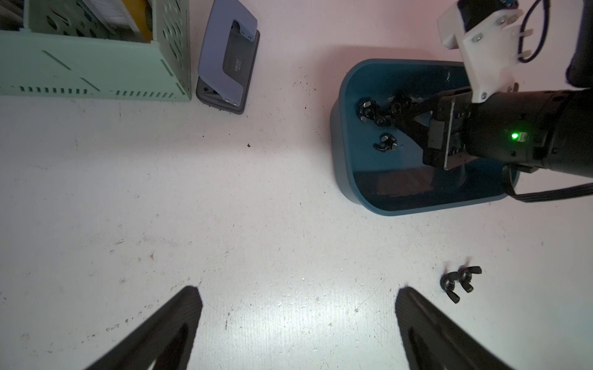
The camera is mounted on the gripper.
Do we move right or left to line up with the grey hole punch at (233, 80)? left
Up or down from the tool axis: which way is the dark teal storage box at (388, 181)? down
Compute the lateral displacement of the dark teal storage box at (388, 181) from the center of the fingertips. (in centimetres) right: 13.0 centimetres
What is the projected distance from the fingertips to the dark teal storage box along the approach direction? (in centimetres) 20.2 centimetres
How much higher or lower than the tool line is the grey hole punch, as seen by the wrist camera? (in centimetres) up: 7.9 centimetres
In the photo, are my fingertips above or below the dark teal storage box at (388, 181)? below
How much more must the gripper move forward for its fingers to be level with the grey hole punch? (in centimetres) 18.8 centimetres
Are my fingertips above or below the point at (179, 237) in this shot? below
